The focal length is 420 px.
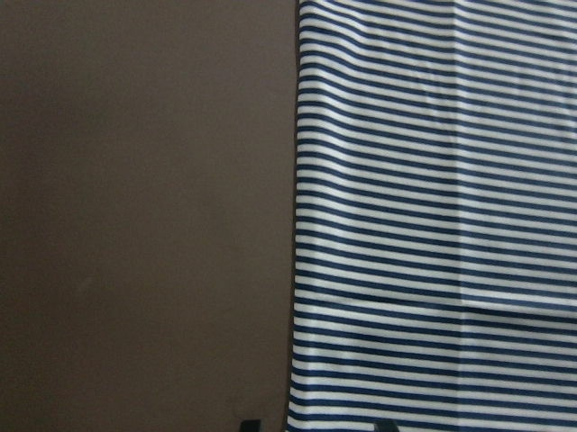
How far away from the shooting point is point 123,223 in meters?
0.195

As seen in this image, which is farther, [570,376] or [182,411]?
[570,376]

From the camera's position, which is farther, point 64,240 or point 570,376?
point 570,376

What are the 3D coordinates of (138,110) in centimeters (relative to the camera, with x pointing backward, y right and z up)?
(-20.1, -7.2, 5.2)

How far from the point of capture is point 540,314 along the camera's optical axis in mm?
213

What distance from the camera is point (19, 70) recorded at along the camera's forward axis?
0.643 feet

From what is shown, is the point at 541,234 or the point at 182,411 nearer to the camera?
the point at 182,411

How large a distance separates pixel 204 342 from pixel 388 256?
9.8cm

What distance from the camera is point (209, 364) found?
7.58 inches

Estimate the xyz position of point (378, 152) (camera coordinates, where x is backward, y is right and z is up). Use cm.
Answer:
(-21.4, 4.6, 3.4)

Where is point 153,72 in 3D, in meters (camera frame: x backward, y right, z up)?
(-0.204, -0.066, 0.071)

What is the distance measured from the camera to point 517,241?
0.713ft

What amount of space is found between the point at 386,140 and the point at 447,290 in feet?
0.268

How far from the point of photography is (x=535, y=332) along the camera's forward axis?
212mm

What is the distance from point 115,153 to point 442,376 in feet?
0.624

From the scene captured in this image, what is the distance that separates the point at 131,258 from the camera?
19.3 cm

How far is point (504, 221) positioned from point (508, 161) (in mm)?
33

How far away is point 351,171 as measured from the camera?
0.693 feet

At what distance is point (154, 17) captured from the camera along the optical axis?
0.206m

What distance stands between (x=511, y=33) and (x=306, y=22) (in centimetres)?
11.5

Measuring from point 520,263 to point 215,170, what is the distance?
0.532ft
